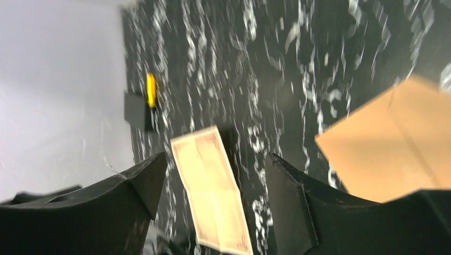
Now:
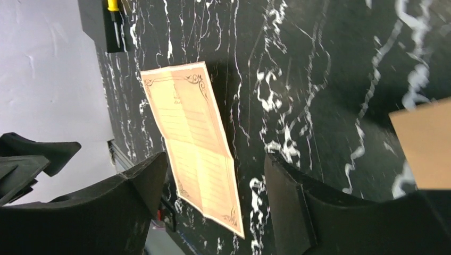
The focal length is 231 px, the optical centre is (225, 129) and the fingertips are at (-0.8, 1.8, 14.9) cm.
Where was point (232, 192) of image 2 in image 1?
[241, 219]
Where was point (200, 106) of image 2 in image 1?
[215, 156]
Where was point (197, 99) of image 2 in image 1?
[212, 151]
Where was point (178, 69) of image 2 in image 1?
[199, 135]
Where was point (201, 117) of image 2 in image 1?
[215, 164]
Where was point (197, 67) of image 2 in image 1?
[211, 129]
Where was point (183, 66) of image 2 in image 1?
[202, 130]
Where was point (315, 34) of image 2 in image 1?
[273, 103]
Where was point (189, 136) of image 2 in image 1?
[206, 182]
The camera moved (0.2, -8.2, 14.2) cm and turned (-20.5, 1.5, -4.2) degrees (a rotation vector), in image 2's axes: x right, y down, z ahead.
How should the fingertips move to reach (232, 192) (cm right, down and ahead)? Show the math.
Match in image 1: (241, 219)
Lens distortion: small
Without the rotation = (241, 219) rotated by (20.5, -1.5, 4.2) degrees = (231, 133)
Disparity in y = 133 − 192 = -59 px
Pixels from centre = 133 − 129 = 4 px
Depth = (focal length × move down − pixels from centre × move ahead) ÷ disparity = (231 × (-8.2) − 4 × 14.2) ÷ (-59) = (-1894.2 − 56.8) ÷ (-59) = -1951 ÷ (-59) = 33.1 cm
Right of the camera ≈ 0.9 cm
Down from the camera ≈ 8.9 cm
From the fingertips = (right, down, depth) − fingertips = (0.9, 8.9, 33.1) − (-0.8, 1.8, 14.9) = (1.7, 7.1, 18.2) cm
Would closing now pinch that exact spot? no
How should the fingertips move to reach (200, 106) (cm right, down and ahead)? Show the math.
Match in image 1: (215, 156)
Lens distortion: small
Without the rotation = (215, 156) rotated by (20.5, -1.5, 4.2) degrees = (210, 71)
Disparity in y = 71 − 106 = -35 px
Pixels from centre = 71 − 129 = -58 px
Depth = (focal length × move down − pixels from centre × move ahead) ÷ disparity = (231 × (-8.2) − (-58) × 14.2) ÷ (-35) = (-1894.2 − (-823.6)) ÷ (-35) = -1070.6 ÷ (-35) = 30.6 cm
Right of the camera = (x − centre x) × depth ÷ focal length = (200 − 225) × 30.6 ÷ 231 = -3.3 cm
Down from the camera = (y − centre y) × depth ÷ focal length = (106 − 129) × 30.6 ÷ 231 = -3.0 cm
From the fingertips = (right, down, depth) − fingertips = (-3.3, -3.0, 30.6) − (-0.8, 1.8, 14.9) = (-2.5, -4.8, 15.7) cm
Would closing now pinch that exact spot? no
